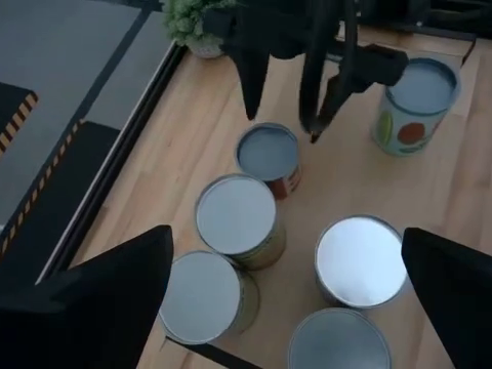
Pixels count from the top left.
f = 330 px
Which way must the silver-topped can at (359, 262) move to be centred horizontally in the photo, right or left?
Left.
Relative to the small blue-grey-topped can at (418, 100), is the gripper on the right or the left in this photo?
Left.
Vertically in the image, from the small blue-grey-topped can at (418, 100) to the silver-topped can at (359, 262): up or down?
Down.
